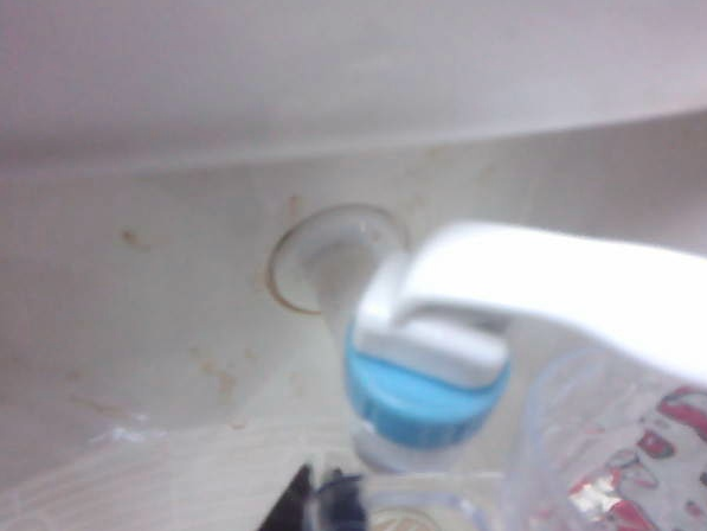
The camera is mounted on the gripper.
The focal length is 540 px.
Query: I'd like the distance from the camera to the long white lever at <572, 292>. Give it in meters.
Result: roughly 0.059 m
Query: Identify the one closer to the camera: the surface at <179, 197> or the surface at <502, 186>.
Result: the surface at <179, 197>
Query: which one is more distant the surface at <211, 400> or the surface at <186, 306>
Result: the surface at <211, 400>
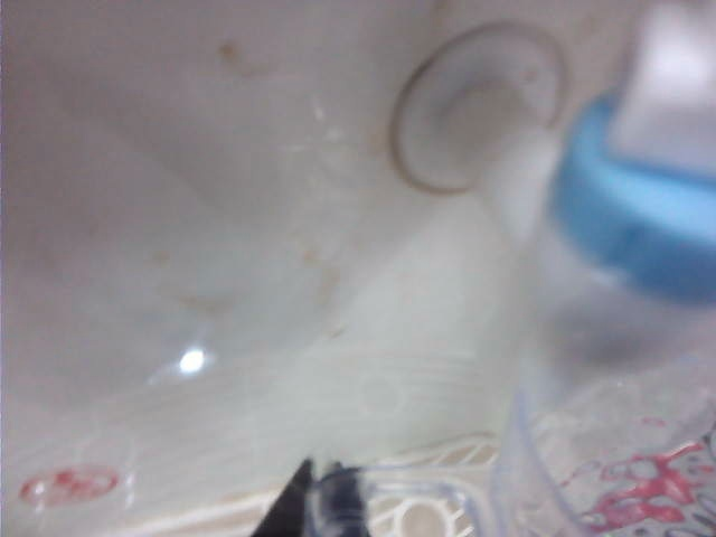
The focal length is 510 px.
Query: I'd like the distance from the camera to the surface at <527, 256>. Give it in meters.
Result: roughly 0.064 m
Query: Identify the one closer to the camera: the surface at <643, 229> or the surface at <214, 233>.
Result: the surface at <643, 229>
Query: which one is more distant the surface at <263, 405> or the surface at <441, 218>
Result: the surface at <263, 405>
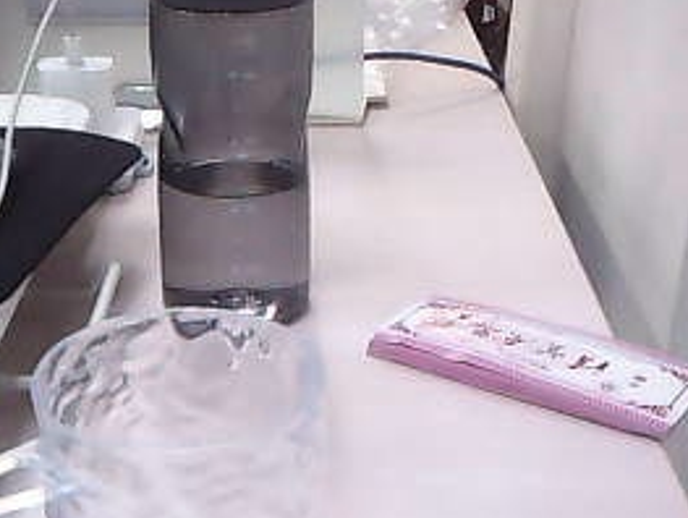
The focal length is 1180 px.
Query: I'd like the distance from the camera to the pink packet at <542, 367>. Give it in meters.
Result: roughly 0.500 m
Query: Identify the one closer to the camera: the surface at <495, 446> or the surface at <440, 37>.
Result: the surface at <495, 446>
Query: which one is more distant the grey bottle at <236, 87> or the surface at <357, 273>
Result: the surface at <357, 273>
